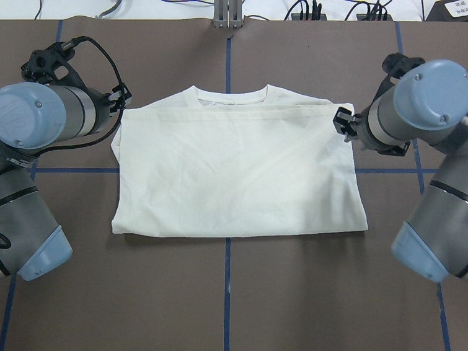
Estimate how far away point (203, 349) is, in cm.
77.1
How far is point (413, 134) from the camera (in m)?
0.558
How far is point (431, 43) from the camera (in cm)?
102.6
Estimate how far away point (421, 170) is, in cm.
90.4
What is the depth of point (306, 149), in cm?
89.2
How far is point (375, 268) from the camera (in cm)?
82.9
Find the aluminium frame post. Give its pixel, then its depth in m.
(227, 13), 0.993 m
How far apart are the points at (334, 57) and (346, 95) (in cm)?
10.7
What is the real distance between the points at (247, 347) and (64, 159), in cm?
53.4
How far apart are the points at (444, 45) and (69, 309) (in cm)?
100.9
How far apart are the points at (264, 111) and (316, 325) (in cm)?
46.2
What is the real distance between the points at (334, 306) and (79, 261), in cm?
48.9
